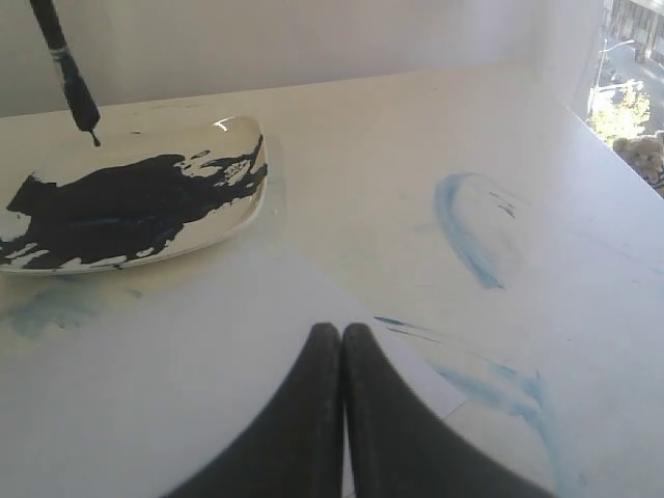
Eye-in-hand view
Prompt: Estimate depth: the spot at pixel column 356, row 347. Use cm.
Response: Approx. 10.2 centimetres.

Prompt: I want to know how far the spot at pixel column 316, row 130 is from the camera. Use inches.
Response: Approx. 22.2 inches.

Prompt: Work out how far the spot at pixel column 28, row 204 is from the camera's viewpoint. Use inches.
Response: Approx. 18.1 inches.

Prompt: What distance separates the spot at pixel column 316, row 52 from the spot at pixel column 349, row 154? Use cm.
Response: Approx. 23.2 centimetres.

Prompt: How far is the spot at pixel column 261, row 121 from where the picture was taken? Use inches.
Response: Approx. 23.3 inches.

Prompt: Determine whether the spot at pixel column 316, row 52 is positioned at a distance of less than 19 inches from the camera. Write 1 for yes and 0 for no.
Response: 0

